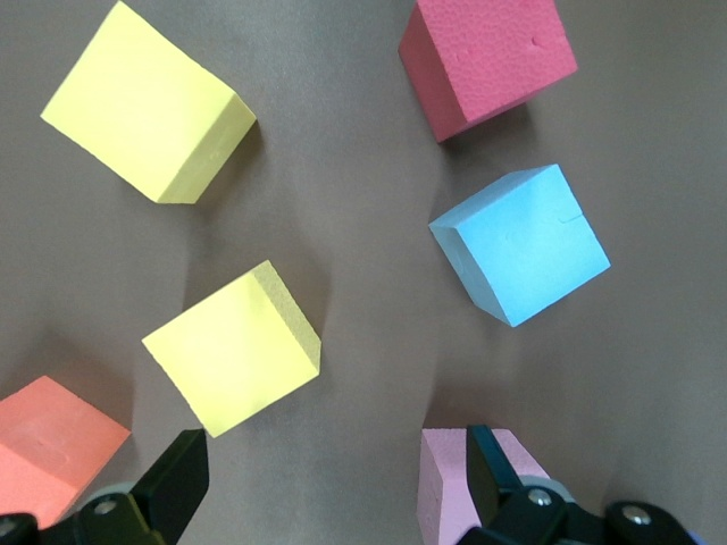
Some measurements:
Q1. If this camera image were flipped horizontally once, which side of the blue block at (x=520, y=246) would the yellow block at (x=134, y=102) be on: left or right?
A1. Right

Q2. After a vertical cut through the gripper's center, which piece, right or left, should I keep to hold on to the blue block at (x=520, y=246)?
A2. Right

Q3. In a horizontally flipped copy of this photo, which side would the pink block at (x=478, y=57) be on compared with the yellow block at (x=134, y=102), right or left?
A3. Left

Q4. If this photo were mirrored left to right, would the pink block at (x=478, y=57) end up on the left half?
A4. Yes

